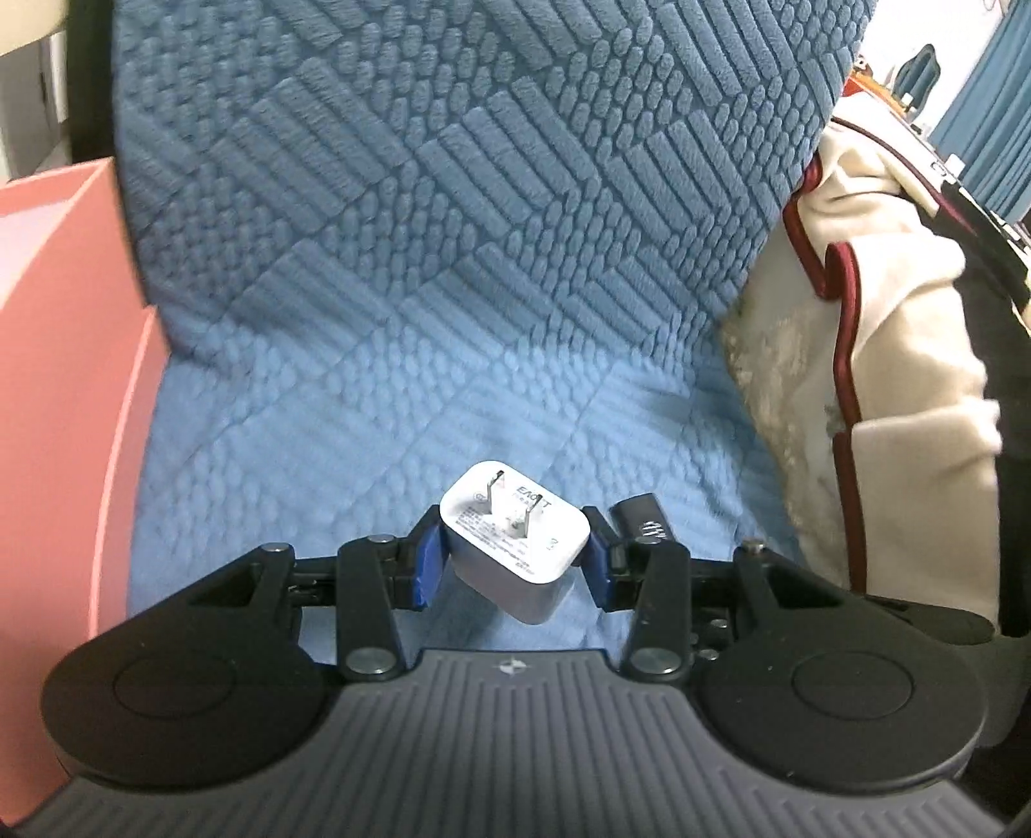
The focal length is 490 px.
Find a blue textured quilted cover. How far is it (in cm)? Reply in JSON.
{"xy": [427, 236], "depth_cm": 22.3}
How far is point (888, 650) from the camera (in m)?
0.050
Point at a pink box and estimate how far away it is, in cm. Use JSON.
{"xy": [102, 403], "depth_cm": 13.9}
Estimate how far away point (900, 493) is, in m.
0.188
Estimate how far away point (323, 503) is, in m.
0.194
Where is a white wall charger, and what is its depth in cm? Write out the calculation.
Location: (513, 536)
Edge pixels: (444, 495), (568, 578)
Apparent span = √((568 - 444)² + (578 - 495)²) = 149 px
Real span ≈ 4.1 cm
Depth = focal length × real span / apparent span = 490 × 4.1 / 149 = 13.5 cm
